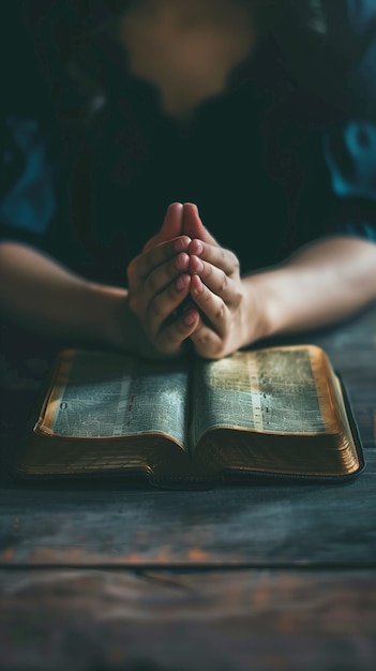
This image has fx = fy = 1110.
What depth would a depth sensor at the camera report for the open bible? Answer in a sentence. The camera is 99.0 centimeters from the open bible.
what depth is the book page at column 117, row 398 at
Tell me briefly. Roughly 102.4 centimeters.
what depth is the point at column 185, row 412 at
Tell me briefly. 100.7 centimeters.
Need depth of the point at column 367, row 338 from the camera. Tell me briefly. Depth: 120.6 centimeters.
